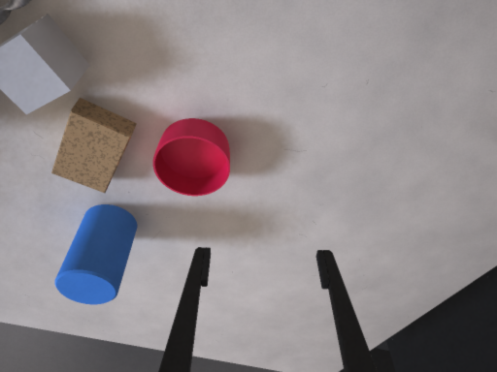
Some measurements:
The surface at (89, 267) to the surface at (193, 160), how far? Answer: about 3.6 inches
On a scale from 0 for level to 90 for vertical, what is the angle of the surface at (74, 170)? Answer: about 0°
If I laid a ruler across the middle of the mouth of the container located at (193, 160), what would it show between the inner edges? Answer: about 1.7 inches
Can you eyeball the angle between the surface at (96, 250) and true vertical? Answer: about 0°
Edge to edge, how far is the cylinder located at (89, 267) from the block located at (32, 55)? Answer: about 3.6 inches
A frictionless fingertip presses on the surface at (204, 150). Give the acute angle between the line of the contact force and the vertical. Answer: about 0°
